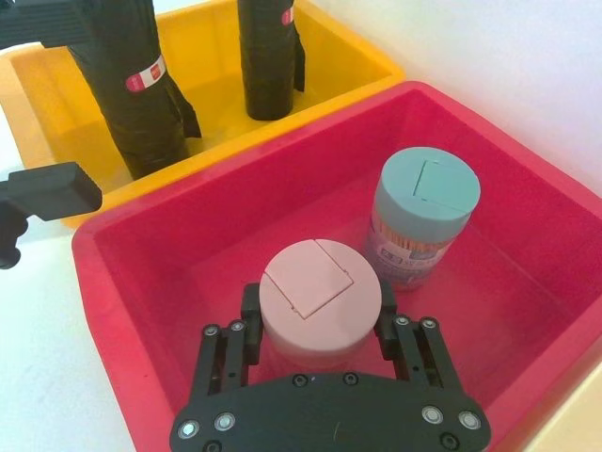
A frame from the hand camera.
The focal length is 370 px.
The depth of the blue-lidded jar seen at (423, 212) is 0.163 m.
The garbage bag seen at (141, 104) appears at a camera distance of 0.217 m.
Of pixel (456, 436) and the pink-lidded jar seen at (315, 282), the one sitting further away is the pink-lidded jar seen at (315, 282).
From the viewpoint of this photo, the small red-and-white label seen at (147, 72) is 0.207 m away.
